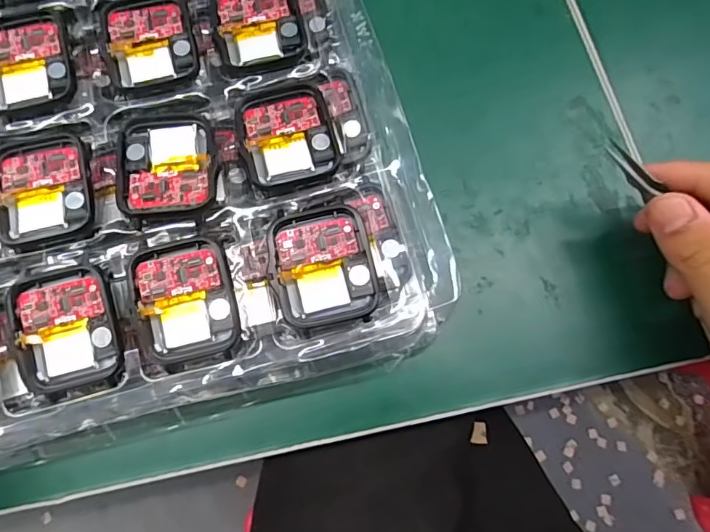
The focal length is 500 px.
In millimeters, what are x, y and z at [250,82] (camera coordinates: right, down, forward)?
(-44, -76, 199)

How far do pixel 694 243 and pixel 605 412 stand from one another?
3.040 ft

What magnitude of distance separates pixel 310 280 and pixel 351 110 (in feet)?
0.25

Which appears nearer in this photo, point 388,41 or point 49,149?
point 49,149

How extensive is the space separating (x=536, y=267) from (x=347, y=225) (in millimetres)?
119

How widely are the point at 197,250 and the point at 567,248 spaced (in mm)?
187

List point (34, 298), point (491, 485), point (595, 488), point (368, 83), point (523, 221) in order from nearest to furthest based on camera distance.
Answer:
point (34, 298) → point (368, 83) → point (523, 221) → point (491, 485) → point (595, 488)

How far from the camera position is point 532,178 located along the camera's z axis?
0.27 meters

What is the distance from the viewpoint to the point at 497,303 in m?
0.26

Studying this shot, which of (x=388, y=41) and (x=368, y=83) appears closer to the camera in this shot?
(x=368, y=83)

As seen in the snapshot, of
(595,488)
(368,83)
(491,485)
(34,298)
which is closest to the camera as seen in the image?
(34,298)

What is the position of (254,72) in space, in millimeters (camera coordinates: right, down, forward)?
(-42, -82, 202)

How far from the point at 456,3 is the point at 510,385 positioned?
0.701 ft

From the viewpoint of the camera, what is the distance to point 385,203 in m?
0.20

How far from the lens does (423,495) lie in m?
0.34

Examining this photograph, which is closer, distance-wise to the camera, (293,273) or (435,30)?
(293,273)

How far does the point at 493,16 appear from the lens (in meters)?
0.29

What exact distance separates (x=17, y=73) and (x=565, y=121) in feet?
0.88

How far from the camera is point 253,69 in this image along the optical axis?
0.664 feet

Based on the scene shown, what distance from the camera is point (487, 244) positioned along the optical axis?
0.867ft

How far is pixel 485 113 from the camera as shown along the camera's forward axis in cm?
28.0

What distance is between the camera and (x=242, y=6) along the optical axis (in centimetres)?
20.7

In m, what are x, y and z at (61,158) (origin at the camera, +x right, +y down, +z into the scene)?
(-0.118, -0.043, 0.189)
